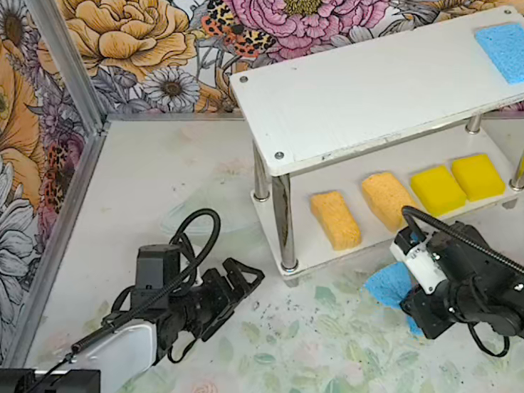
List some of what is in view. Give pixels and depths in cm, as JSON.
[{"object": "orange sponge", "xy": [330, 208], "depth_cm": 96.5}]
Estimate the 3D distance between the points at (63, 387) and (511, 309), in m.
0.445
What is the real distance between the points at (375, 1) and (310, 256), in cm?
51.1
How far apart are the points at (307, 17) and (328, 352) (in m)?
0.644
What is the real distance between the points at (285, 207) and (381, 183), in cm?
28.2
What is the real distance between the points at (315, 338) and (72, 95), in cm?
75.3
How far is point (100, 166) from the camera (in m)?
1.157
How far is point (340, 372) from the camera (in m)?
0.866
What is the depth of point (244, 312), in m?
0.941
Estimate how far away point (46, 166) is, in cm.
107.9
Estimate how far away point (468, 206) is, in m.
1.018
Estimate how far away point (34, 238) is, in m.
1.031
